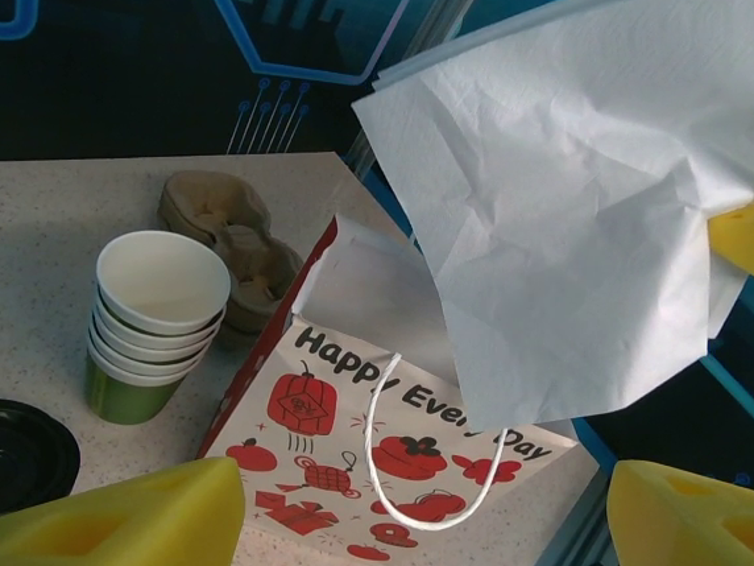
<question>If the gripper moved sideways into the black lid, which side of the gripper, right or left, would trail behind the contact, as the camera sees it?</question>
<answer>Right</answer>
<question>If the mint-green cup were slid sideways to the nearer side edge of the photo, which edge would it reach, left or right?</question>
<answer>Left</answer>
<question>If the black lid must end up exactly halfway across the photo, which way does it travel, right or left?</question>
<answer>Right</answer>
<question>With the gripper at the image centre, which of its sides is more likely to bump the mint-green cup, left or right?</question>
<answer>Left</answer>
